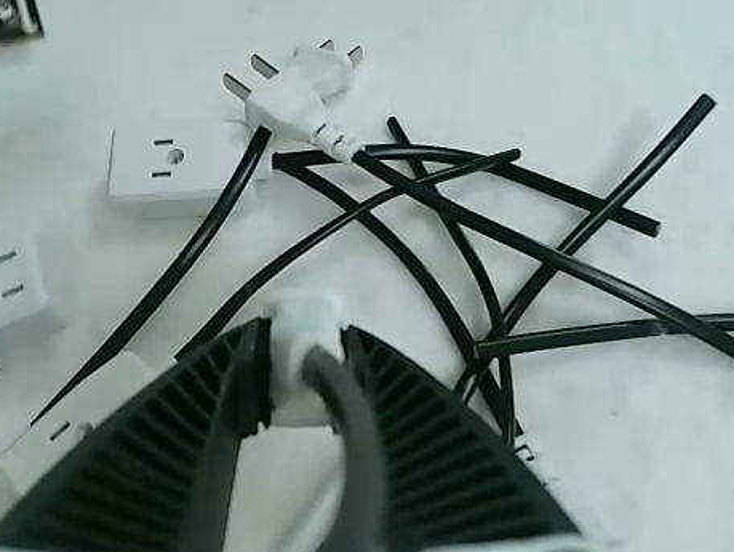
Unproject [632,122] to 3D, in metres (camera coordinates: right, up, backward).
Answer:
(0.088, 0.051, -0.243)

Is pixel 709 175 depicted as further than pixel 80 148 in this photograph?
No

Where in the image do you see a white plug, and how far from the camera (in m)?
[301,327], 0.128 m

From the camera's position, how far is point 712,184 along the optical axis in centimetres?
22.9

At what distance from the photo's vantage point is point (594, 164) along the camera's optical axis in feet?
0.782

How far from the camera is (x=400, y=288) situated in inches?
8.94

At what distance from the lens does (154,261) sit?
0.243m

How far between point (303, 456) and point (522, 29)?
6.81 inches

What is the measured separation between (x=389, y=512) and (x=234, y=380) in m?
0.038

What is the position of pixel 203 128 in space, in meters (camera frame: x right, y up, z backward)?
(-0.055, 0.050, -0.240)

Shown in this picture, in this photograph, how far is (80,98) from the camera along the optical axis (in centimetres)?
28.2

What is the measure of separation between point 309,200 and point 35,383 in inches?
4.18

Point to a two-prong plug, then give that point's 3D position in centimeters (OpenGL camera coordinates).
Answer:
[298,87], at (-2.2, 6.1, -22.9)

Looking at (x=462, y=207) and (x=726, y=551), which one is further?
(x=462, y=207)

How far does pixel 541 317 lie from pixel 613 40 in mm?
112

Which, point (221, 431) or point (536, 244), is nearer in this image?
point (221, 431)

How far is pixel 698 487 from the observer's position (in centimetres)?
19.2

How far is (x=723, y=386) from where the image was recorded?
20.2 centimetres

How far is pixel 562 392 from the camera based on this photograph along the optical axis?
0.207m
